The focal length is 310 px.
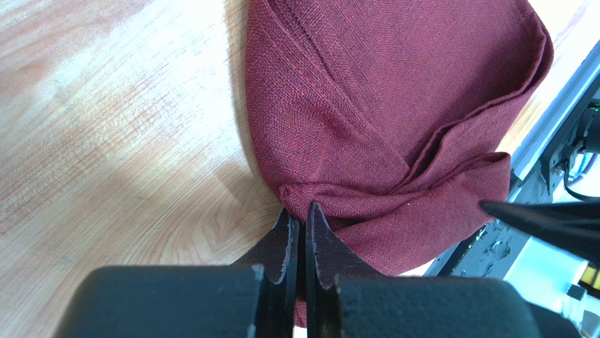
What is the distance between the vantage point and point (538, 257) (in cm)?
44.6

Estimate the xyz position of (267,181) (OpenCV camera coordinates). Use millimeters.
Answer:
(-17, 4, 139)

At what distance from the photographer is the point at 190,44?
10.8cm

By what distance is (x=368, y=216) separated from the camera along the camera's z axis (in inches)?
6.55

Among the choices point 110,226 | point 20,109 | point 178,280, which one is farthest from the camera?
point 110,226

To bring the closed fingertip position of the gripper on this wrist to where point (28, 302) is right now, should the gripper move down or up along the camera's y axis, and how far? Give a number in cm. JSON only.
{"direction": "down", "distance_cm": 2.5}

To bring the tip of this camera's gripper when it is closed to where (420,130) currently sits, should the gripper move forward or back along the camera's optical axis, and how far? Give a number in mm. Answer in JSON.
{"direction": "forward", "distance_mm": 46}

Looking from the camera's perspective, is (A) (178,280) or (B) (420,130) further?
(B) (420,130)

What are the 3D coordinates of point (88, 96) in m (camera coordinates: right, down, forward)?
(-0.068, -0.024, 0.095)

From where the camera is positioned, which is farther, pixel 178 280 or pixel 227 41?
pixel 227 41

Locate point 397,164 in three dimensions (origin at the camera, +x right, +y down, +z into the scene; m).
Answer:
(0.056, -0.005, 0.182)

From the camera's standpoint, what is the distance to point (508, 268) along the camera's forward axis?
1.219 feet

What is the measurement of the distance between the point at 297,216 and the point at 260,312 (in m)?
0.086

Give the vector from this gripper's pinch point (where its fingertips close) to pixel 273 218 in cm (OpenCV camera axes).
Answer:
(-1.4, 0.4, 0.1)

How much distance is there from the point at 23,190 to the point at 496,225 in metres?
0.369

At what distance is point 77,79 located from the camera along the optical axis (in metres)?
0.093

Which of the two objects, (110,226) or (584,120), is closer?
(110,226)

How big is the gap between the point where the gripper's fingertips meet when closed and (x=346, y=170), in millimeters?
34

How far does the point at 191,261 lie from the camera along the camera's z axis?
0.131 meters

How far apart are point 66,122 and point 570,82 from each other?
0.464m

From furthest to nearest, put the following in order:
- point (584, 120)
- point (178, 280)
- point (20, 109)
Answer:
point (584, 120) → point (20, 109) → point (178, 280)

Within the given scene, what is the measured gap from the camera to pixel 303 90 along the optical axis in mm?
131

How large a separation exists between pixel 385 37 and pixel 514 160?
24.2 centimetres

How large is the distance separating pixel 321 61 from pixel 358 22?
0.029m

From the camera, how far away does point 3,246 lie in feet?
0.305

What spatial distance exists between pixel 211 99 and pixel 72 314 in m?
0.098

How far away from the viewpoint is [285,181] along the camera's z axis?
13.9 centimetres
